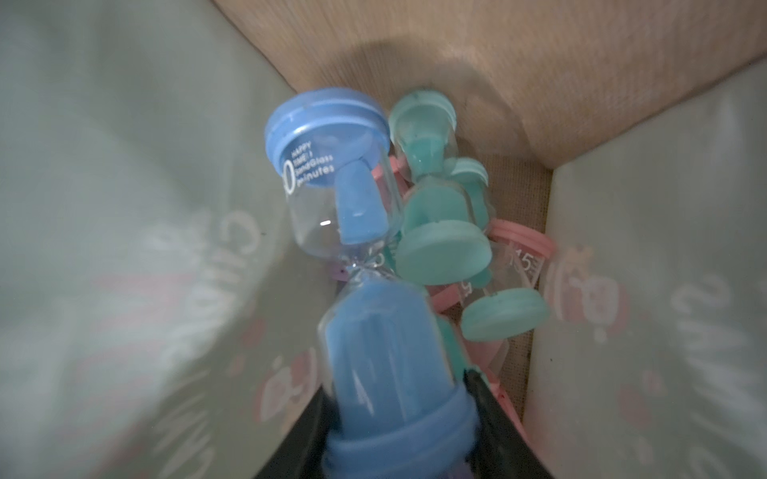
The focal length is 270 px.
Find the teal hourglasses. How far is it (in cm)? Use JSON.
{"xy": [440, 232], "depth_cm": 11.1}
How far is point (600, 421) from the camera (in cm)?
13.1
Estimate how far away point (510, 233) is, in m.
0.160
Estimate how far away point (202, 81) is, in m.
0.083
